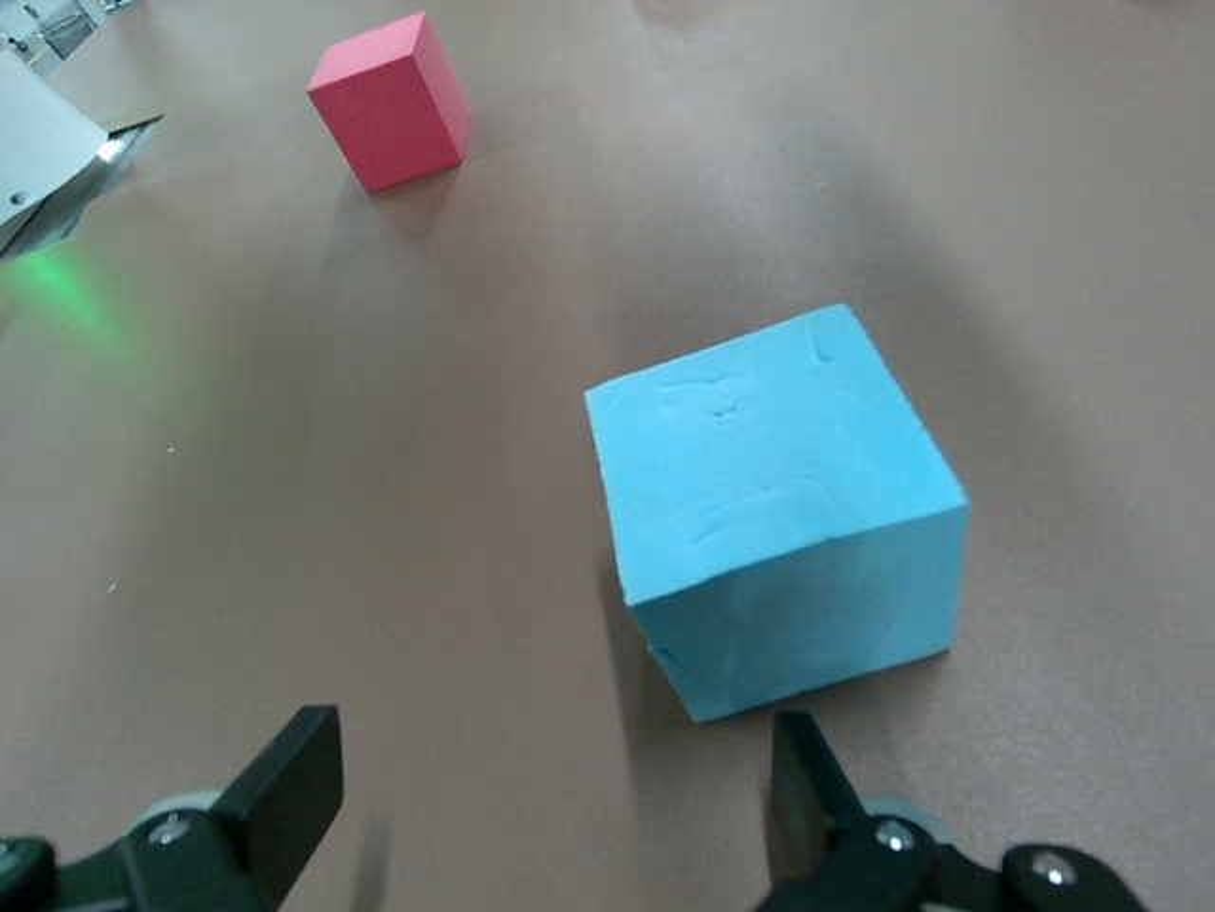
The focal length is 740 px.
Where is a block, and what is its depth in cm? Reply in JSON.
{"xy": [771, 504], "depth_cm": 13.9}
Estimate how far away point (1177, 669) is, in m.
0.156
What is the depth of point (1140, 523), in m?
0.178
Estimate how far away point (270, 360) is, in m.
0.329
